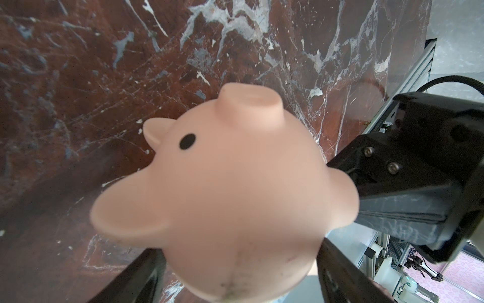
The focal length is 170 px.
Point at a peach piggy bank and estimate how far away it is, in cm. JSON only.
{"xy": [237, 199], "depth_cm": 5.9}
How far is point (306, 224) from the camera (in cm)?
6.6
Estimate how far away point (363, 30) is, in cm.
23.9
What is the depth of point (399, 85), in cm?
37.8
